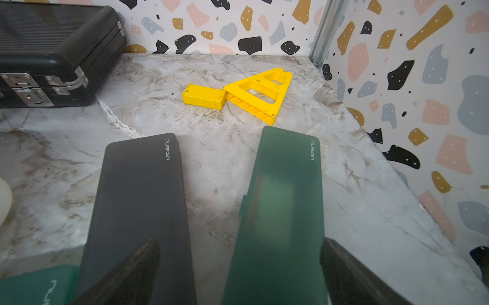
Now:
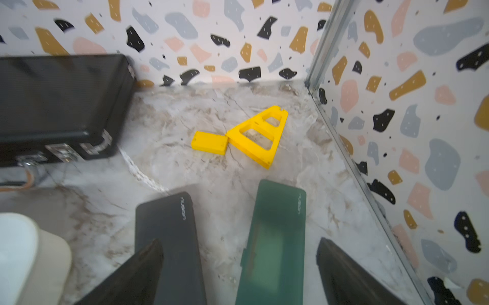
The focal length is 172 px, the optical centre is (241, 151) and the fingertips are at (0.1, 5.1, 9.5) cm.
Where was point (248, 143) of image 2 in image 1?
[249, 97]
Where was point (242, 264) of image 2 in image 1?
[240, 215]
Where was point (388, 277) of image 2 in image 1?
[429, 239]
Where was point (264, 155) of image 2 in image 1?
[267, 108]
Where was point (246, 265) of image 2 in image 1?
[246, 215]
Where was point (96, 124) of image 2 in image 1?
[68, 57]
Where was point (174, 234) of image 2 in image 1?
[153, 176]
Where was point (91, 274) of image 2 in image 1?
[36, 226]
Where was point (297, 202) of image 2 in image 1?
[309, 148]
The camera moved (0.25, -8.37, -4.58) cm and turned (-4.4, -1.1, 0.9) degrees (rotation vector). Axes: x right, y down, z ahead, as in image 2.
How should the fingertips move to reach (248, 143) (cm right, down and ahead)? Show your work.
Match in image 1: (249, 97)
Lens distortion: small
Corrected for the turn = (249, 97) rotated by (4.4, 1.1, -0.9) degrees = (252, 82)
Parallax in y = 82 - 143 = -61 px
Pixels from centre = 82 - 151 = -69 px
Depth = (focal length * move down - pixels from centre * move ahead) / parallax = (172 * (-8.37) - (-69) * (-4.58)) / (-61) = (-1439.64 - 316.02) / (-61) = -1755.66 / (-61) = 28.8 cm
Right of the camera: about 1.3 cm
Down from the camera: about -1.2 cm
Offset = (right, down, depth) - fingertips = (1.3, -1.2, 28.8) - (0.1, 5.1, 9.5) = (1.2, -6.3, 19.3) cm
Would the fingertips close on that exact spot? no
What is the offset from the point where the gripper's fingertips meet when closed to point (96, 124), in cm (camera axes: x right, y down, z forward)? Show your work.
Match in image 1: (68, 57)
Lens distortion: small
Corrected for the turn = (68, 57) rotated by (4.4, 1.1, -0.9) degrees = (65, 44)
Parallax in y = 44 - 124 = -80 px
Pixels from centre = 44 - 151 = -107 px
Depth = (focal length * move down - pixels from centre * move ahead) / parallax = (172 * (-8.37) - (-107) * (-4.58)) / (-80) = (-1439.64 - 490.06) / (-80) = -1929.7 / (-80) = 24.1 cm
Right of the camera: about -20.3 cm
Down from the camera: about -3.5 cm
Offset = (right, down, depth) - fingertips = (-20.3, -3.5, 24.1) - (0.1, 5.1, 9.5) = (-20.4, -8.6, 14.6) cm
Would the fingertips close on that exact spot? no
